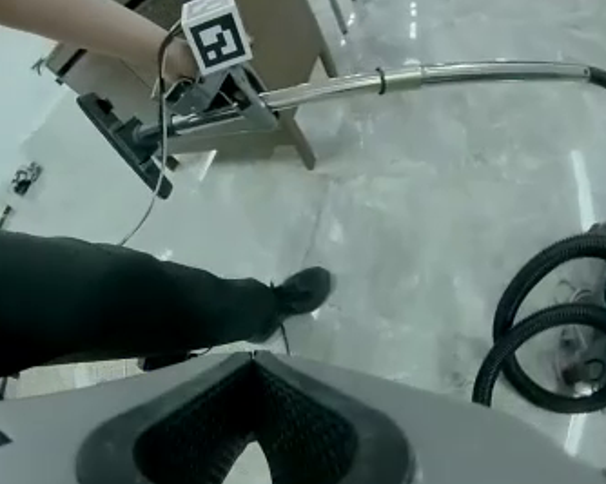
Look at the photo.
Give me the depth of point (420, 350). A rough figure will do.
59 cm from the camera.
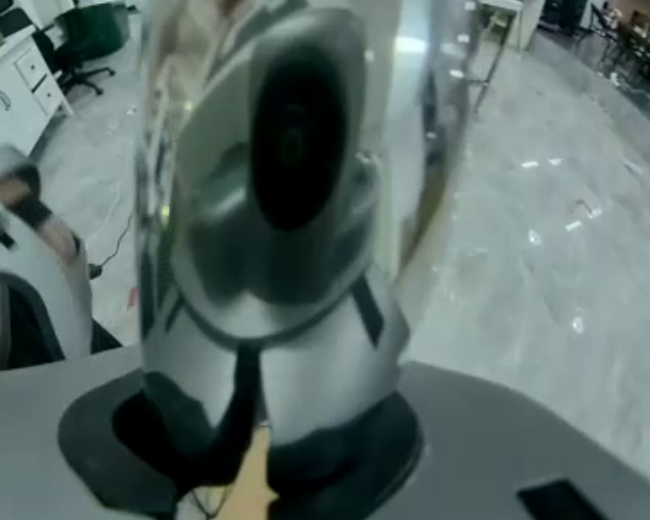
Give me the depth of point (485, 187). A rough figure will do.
140 cm from the camera.
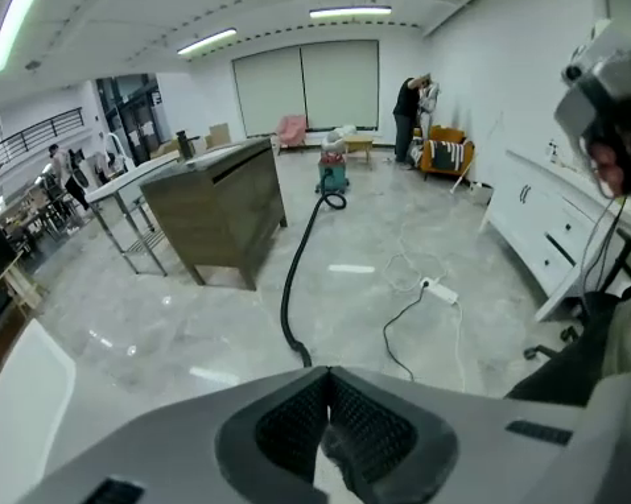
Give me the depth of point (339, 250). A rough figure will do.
141 cm from the camera.
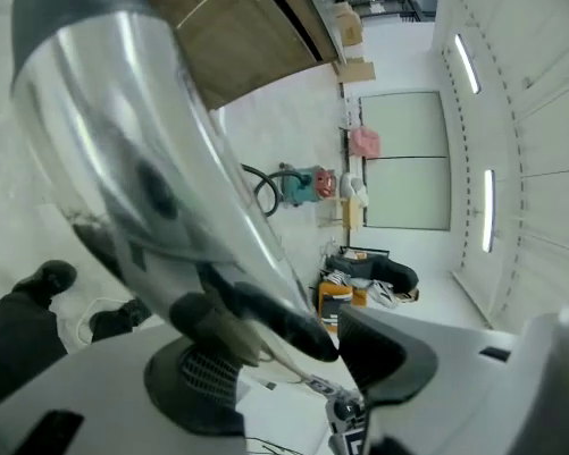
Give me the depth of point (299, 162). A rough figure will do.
186 cm from the camera.
